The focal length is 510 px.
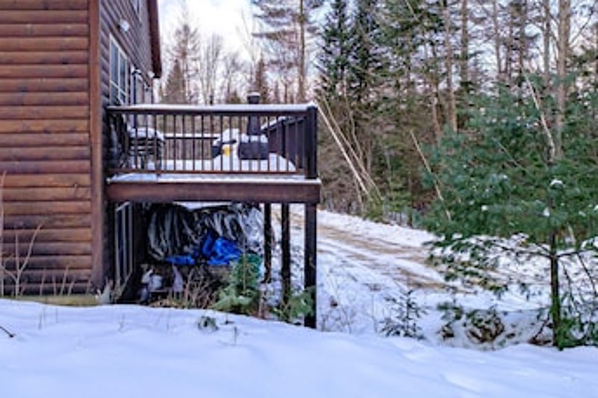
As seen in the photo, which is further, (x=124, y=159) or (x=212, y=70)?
(x=212, y=70)

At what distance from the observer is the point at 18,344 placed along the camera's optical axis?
3.02 m

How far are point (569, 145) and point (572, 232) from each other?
0.82 meters

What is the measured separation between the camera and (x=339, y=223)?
15977 millimetres

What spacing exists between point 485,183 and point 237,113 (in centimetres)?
283

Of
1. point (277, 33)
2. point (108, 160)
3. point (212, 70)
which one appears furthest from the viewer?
point (212, 70)

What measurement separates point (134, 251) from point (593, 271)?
6836mm

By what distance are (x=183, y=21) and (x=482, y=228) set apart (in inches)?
1071

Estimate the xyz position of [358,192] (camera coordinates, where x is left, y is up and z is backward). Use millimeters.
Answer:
(-2287, 316, -20706)

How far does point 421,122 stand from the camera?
18.6m

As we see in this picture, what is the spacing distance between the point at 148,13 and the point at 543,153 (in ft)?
31.5

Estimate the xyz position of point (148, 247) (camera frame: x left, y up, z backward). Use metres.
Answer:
(2.87, -0.91, -9.51)

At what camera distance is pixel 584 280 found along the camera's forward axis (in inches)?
227

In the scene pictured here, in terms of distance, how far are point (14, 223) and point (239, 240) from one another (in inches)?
199

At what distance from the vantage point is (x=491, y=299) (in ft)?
22.3

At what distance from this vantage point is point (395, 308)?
265 inches

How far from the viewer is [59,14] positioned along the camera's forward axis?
5575 mm

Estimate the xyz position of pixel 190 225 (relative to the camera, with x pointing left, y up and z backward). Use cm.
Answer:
(208, -48, -957)

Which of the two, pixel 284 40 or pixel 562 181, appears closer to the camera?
pixel 562 181

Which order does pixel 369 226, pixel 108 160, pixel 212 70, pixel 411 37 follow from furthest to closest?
pixel 212 70 → pixel 411 37 → pixel 369 226 → pixel 108 160

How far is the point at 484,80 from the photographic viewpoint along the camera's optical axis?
53.3ft

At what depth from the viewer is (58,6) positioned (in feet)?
18.2

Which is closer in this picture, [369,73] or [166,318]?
[166,318]
